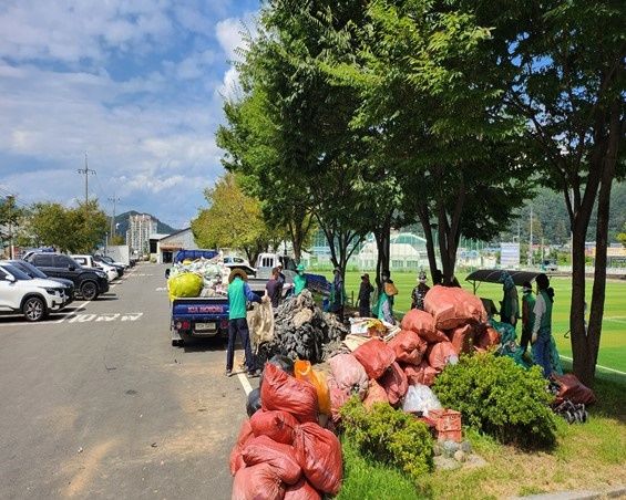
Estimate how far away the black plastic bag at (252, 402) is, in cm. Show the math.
Endpoints: (252, 389), (253, 414)
Physical span ~ 26.9 cm
Span in pixels = sqrt((253 - 252)**2 + (414 - 389)**2) = 25 px
Focal length ~ 530 px
Distance = focal length * physical span / span in pixels = 530 * 26.9 / 25 = 570.3 cm
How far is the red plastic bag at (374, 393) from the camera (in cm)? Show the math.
Endpoints: (372, 379), (372, 406)
Physical span ~ 30.2 cm
Span in pixels = 406 - 379 = 27 px
Distance = focal length * physical span / span in pixels = 530 * 30.2 / 27 = 592.8 cm
